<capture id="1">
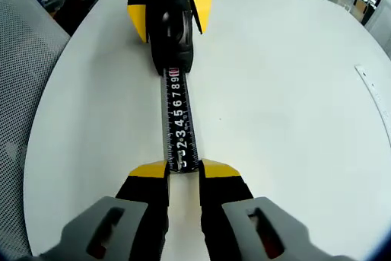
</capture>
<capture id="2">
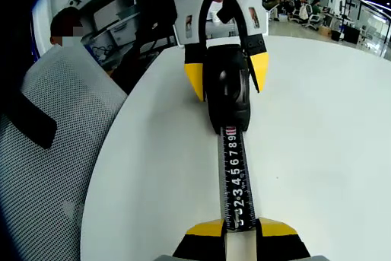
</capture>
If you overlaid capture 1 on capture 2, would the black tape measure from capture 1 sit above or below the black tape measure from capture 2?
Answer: above
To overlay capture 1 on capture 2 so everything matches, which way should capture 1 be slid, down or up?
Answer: down
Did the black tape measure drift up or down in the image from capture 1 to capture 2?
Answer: down
